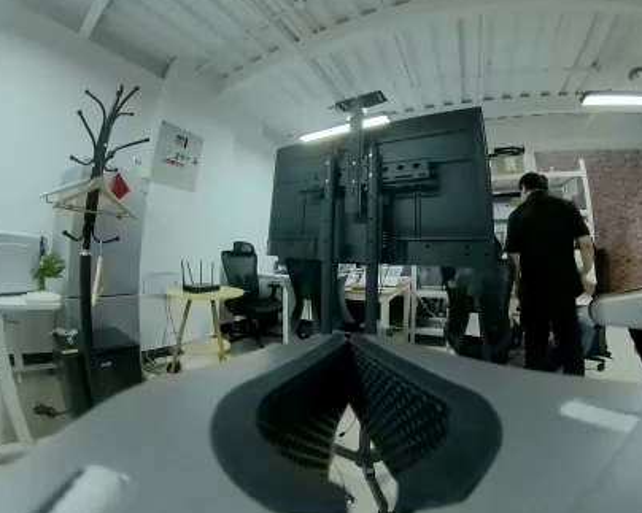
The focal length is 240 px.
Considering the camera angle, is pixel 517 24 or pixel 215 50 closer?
pixel 517 24

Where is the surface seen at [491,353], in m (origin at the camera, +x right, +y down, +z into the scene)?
(1.053, 0.653, 1.299)

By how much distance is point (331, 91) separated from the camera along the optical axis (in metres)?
2.364

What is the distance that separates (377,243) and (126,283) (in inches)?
64.86

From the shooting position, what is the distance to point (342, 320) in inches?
68.05

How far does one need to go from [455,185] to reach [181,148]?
8.087 ft

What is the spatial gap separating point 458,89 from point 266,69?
2127 millimetres

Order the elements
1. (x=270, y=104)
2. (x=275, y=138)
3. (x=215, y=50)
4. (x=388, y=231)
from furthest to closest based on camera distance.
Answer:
(x=275, y=138), (x=270, y=104), (x=215, y=50), (x=388, y=231)

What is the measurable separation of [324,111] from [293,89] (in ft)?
1.894

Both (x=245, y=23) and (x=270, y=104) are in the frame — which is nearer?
(x=245, y=23)

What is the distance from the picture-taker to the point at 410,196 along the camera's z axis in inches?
37.82

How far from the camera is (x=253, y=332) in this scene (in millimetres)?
2556

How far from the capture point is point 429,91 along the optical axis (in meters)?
2.153

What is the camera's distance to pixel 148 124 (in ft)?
5.987

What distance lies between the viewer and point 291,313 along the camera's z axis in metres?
2.079

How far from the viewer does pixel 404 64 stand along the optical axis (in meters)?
1.813

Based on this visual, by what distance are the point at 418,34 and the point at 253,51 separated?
5.279 feet

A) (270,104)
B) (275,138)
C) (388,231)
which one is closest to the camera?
(388,231)

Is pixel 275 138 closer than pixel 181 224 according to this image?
No

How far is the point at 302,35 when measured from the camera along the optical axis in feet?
5.322

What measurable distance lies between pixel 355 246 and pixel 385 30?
183.8 centimetres

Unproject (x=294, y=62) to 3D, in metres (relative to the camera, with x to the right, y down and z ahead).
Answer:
(-0.297, -1.873, 1.905)

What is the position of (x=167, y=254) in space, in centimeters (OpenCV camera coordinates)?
(-143.2, 2.2, 210.5)
